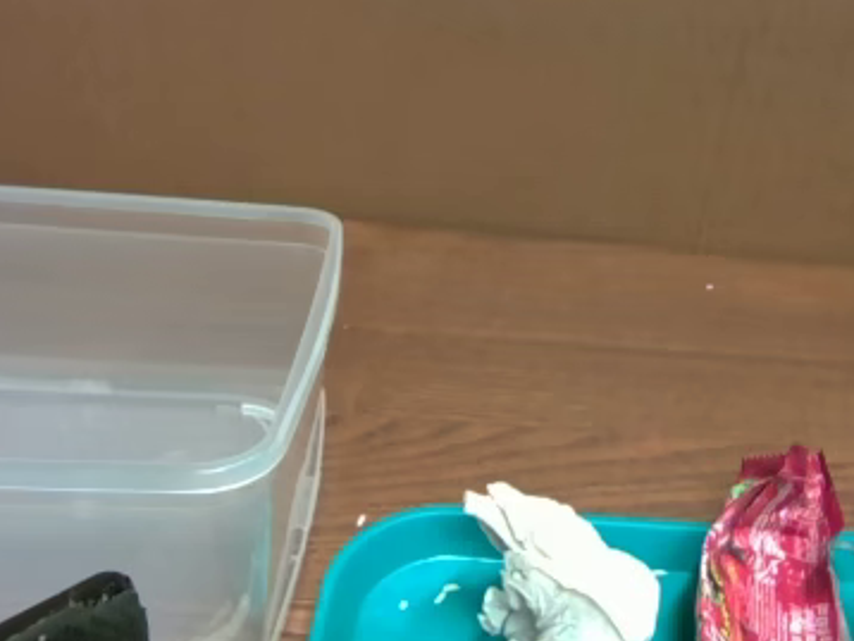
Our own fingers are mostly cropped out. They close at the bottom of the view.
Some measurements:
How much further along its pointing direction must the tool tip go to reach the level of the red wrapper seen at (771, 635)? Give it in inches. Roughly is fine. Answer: 5 in.
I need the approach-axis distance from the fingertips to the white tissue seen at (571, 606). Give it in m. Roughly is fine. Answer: 0.12 m along the approach axis.
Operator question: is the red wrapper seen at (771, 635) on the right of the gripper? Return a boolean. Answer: True
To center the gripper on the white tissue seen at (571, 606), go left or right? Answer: I'd say right.
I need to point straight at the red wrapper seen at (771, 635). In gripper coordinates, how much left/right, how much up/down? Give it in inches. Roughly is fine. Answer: Aligning the claw with the red wrapper seen at (771, 635) in gripper coordinates takes 4 in to the right and 6 in down.
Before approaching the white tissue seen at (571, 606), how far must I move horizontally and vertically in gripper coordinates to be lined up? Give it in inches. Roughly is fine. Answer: The gripper should go 1 in to the right and 5 in down.
